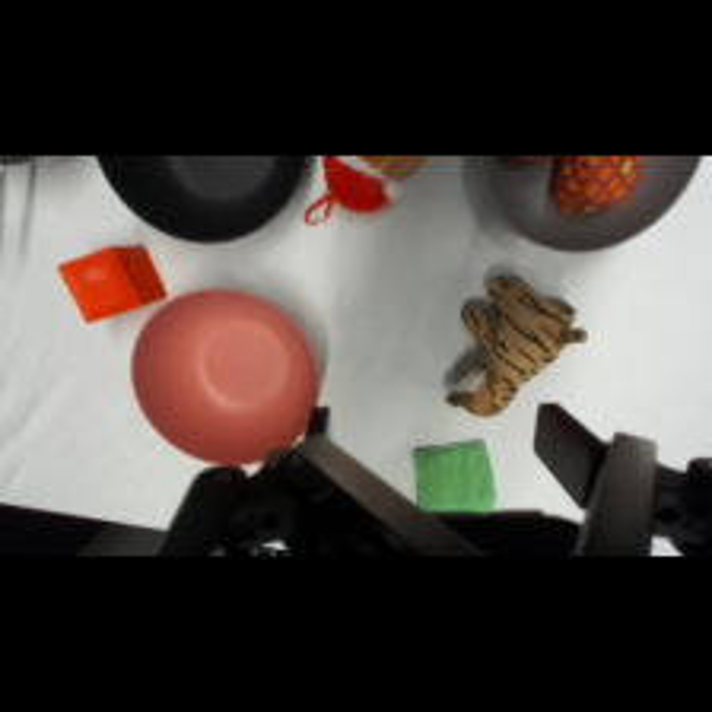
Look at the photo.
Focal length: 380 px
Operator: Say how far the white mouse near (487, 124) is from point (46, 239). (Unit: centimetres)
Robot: No white mouse visible.
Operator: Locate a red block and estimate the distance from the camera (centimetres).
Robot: (112, 281), 34.4 centimeters
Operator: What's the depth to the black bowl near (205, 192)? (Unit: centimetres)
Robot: 36.6
